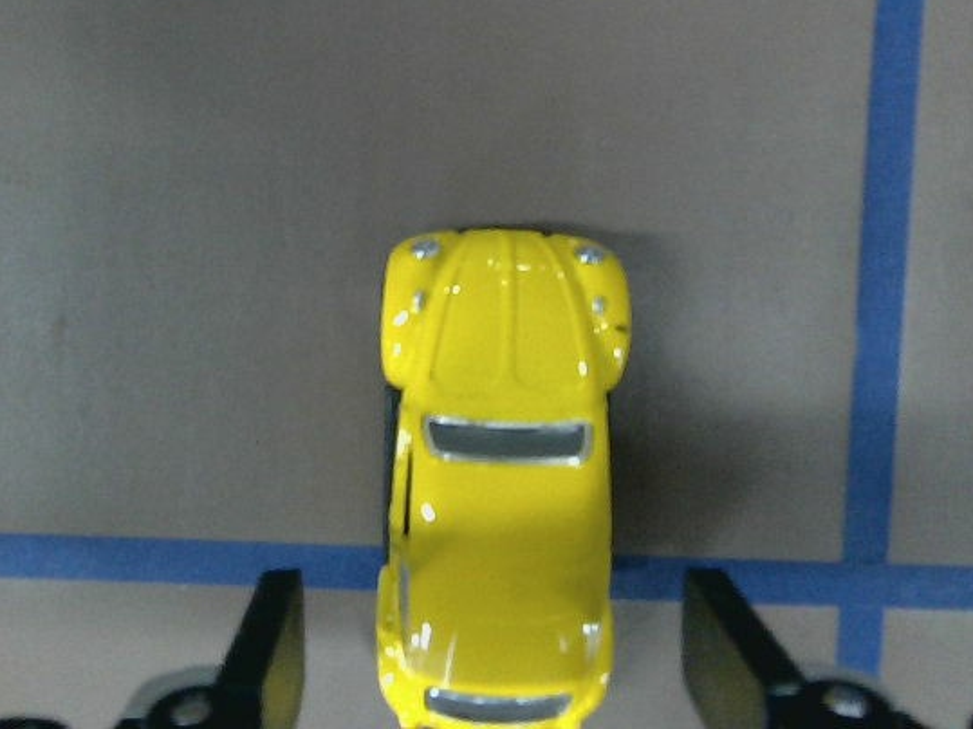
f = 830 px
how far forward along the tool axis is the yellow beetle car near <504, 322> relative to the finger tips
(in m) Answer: Roughly 0.006 m ahead of the tips.
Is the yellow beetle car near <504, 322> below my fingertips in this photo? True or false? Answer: False.
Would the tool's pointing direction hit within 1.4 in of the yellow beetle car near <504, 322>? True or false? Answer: false
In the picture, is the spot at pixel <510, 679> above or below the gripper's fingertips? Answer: The spot at pixel <510, 679> appears below the gripper's fingertips in the picture.
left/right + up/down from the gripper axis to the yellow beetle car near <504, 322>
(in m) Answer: The gripper should go 0.001 m to the right and 0.053 m up.
